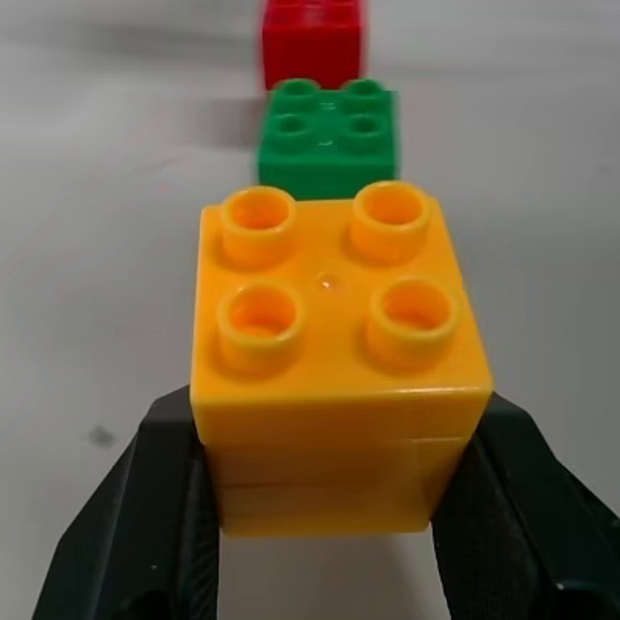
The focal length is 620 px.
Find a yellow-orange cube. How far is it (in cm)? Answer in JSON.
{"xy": [341, 350], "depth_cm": 7.0}
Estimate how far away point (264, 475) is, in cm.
7.7
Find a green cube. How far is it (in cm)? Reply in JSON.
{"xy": [328, 135], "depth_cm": 13.7}
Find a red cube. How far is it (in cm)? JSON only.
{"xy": [313, 35], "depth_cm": 17.4}
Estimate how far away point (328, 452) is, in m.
0.074
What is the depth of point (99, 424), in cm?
13.1
